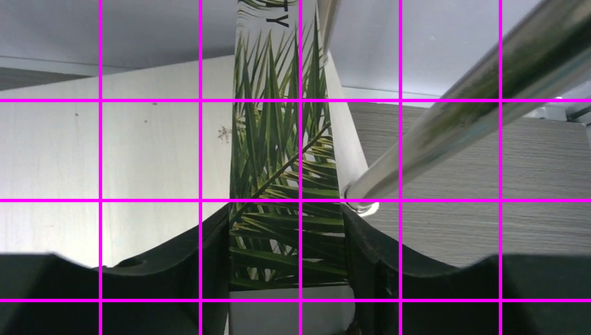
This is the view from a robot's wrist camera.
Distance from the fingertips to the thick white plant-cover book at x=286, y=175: 4.1 cm.
